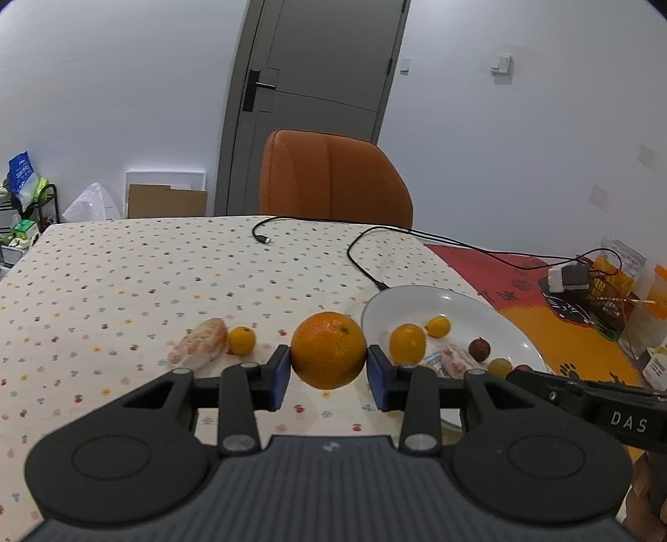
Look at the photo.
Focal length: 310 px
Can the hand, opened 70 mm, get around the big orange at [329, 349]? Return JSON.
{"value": true}
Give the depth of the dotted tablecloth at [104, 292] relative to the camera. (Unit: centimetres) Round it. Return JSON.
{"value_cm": 27}
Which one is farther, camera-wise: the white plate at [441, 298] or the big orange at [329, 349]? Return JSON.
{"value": "white plate"}
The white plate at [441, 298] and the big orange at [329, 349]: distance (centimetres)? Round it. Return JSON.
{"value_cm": 25}
